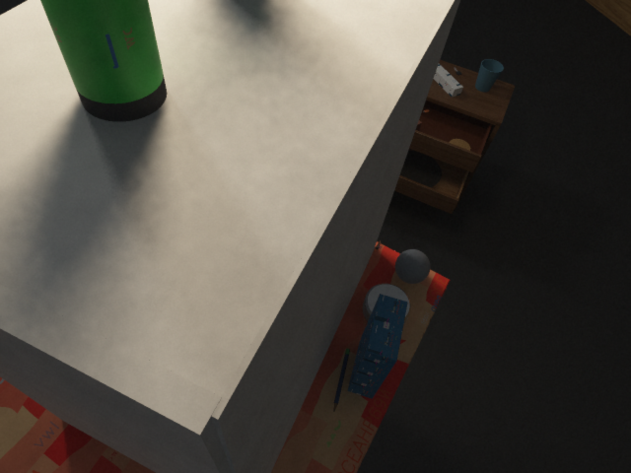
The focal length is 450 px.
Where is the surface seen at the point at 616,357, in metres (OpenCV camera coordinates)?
(1.208, 0.484, 1.811)

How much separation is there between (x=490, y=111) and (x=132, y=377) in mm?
1848

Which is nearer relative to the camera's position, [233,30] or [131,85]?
[131,85]

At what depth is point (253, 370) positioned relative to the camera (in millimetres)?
233

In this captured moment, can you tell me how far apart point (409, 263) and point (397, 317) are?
0.705 feet

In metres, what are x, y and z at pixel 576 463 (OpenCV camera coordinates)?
(0.901, 0.785, 1.559)

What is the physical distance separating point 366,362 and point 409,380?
113.4 centimetres

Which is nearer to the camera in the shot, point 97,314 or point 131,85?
point 97,314

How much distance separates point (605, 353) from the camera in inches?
71.51

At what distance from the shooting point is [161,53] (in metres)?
0.354

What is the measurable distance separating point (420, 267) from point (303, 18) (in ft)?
1.780

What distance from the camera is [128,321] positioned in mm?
223

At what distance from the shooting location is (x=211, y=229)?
260 mm

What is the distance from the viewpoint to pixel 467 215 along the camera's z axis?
7.158ft

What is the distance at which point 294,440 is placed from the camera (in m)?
0.700

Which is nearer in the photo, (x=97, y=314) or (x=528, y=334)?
(x=97, y=314)

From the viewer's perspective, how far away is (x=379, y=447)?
5.026 ft

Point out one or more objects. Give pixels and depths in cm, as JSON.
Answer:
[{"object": "ball", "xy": [412, 266], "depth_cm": 83.7}, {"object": "pencil", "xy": [341, 378], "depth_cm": 75.6}, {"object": "box", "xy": [378, 346], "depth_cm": 61.5}]
